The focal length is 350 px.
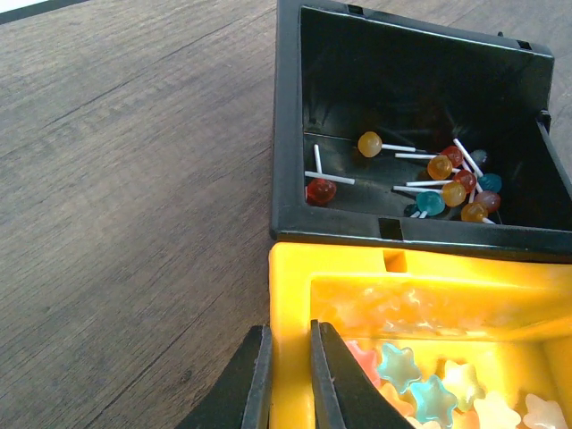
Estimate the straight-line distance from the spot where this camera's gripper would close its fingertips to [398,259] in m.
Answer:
0.038

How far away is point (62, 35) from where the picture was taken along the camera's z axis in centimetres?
22.1

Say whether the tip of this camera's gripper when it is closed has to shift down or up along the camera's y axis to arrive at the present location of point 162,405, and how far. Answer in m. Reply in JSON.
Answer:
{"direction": "down", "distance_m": 0.040}

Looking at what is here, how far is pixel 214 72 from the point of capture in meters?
0.232

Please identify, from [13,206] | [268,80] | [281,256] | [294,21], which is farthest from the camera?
[268,80]

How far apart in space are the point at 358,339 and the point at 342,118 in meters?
0.122

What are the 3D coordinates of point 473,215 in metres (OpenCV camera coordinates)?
(0.105, -0.001, 0.198)

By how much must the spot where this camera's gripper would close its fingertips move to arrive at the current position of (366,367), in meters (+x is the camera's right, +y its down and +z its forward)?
(0.032, 0.029, 0.053)

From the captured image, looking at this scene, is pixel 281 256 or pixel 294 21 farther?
pixel 294 21

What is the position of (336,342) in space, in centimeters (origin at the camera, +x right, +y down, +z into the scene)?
(1.1, 2.8, 7.9)

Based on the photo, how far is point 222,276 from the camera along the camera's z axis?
0.548 ft

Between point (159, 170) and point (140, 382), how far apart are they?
0.104 m

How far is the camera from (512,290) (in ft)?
0.347

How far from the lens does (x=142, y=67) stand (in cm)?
22.2

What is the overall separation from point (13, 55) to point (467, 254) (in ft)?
0.861

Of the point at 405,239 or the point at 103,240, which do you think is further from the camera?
the point at 103,240

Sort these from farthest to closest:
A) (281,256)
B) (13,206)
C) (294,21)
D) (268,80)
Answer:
(268,80), (13,206), (294,21), (281,256)

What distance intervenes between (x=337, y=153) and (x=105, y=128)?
5.24 inches

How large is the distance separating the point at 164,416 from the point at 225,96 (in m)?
0.178

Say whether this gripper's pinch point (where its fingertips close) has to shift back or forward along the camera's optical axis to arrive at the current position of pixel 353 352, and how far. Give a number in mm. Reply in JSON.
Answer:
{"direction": "forward", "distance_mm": 54}

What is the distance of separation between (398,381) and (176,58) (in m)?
0.229

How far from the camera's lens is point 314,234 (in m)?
0.096

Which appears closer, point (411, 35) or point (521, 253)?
point (521, 253)

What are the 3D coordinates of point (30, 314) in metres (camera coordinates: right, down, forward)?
(-0.107, 0.040, 0.143)

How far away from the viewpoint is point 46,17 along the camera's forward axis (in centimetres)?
22.6

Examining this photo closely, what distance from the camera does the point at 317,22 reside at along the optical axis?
0.506 feet

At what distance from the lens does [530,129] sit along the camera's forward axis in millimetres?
201
